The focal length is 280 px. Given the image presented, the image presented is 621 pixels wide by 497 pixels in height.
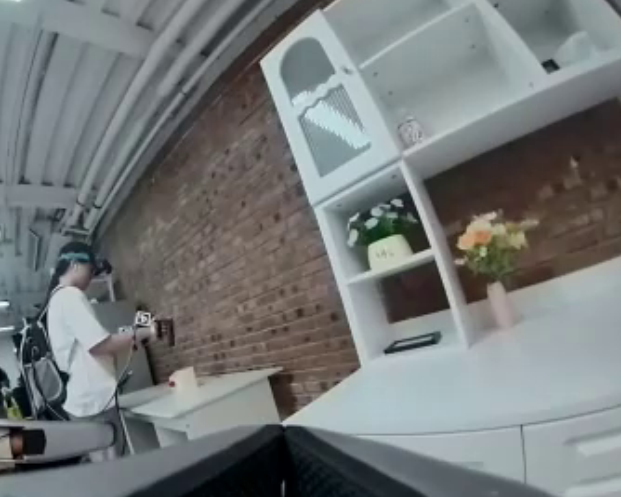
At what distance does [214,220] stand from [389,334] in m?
1.211

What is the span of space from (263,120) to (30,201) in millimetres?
2647

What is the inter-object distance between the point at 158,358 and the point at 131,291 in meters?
0.756

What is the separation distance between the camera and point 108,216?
8.915 feet

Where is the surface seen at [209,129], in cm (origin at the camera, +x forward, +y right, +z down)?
(172.3, -64.5, -79.2)

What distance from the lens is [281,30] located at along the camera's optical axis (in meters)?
1.432

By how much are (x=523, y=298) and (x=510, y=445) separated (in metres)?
0.605

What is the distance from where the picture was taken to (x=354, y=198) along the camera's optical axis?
2.827 feet

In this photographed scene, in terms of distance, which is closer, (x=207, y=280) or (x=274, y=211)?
(x=274, y=211)

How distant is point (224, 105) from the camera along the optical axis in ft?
5.440

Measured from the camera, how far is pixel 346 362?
1.137 metres

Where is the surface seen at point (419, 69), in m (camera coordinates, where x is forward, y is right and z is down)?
(0.857, 0.366, -0.600)

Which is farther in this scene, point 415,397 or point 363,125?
point 363,125

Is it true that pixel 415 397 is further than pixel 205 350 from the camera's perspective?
No

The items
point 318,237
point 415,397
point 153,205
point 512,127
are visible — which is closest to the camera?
point 415,397

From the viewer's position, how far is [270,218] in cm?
140.4

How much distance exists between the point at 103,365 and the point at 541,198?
5.721 feet

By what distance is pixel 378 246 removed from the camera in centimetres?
80.7

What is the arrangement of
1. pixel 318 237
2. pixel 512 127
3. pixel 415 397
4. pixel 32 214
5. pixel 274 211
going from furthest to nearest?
pixel 32 214 → pixel 274 211 → pixel 318 237 → pixel 512 127 → pixel 415 397

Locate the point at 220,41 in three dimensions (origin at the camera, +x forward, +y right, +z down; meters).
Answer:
(1.539, -0.532, -1.314)

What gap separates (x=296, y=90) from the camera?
924mm

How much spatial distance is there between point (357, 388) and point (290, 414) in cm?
90.8

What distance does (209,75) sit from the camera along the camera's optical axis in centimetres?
169.0
